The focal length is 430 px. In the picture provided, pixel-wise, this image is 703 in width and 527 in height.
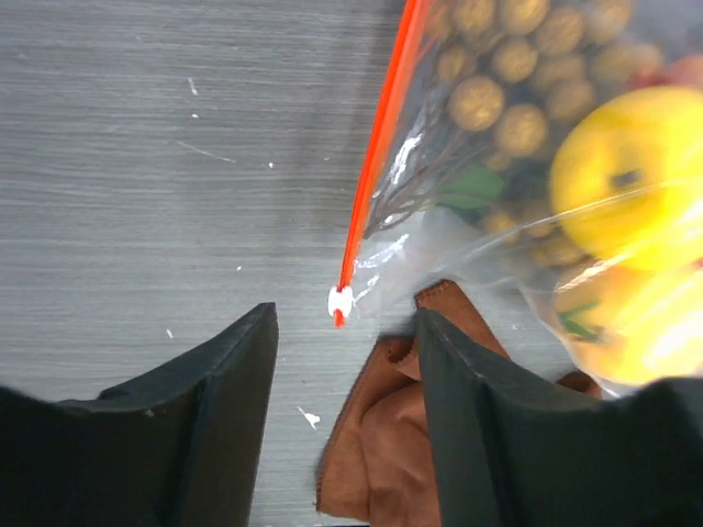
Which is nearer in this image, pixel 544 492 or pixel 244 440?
pixel 544 492

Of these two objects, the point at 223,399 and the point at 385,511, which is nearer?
the point at 223,399

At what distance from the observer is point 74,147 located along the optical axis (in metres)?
0.27

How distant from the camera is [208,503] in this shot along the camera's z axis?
0.08 m

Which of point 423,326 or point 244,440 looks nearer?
point 244,440

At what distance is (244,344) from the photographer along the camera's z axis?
0.11m

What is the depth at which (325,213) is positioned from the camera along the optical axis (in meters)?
0.29

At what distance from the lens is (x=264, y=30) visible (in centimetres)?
26.3

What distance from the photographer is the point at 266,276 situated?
0.978 feet

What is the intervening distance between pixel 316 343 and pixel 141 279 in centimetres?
12.9

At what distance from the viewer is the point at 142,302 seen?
0.30m

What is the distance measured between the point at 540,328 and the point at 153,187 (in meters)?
0.29

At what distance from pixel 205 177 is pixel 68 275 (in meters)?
0.12

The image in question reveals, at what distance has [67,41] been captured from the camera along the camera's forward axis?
0.844 ft

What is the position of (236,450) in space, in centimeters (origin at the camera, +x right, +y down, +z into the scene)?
(-2.7, 4.3, 10.0)

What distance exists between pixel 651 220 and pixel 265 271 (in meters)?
0.22

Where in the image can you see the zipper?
[379, 143]

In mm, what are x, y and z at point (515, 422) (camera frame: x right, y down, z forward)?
(24, 23, 62)
